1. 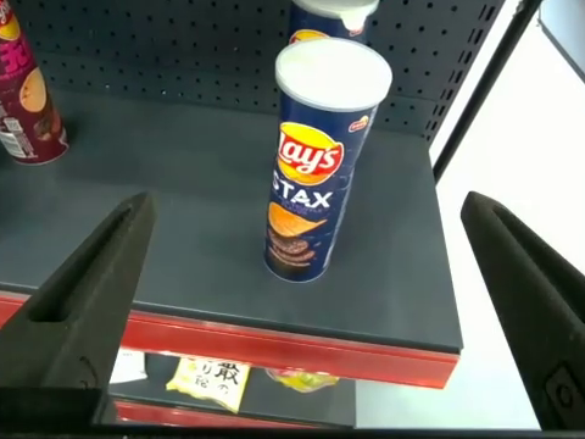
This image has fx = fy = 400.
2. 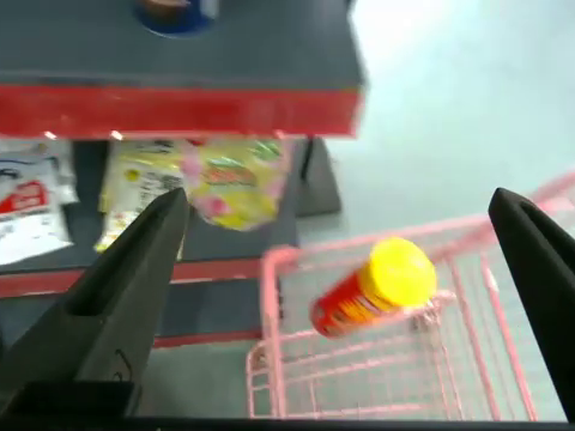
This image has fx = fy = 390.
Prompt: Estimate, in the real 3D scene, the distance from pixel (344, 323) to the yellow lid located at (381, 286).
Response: 13 cm

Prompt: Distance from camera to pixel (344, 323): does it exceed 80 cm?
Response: nope

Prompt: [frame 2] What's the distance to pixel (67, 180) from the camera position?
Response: 68 cm

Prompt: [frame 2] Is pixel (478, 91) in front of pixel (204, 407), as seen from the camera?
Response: nope

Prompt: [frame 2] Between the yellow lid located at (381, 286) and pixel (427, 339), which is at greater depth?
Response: pixel (427, 339)

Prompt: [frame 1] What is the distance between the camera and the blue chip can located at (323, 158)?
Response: 24 cm

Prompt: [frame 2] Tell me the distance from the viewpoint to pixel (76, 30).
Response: 32 cm

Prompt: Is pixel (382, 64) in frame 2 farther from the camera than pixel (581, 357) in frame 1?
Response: yep

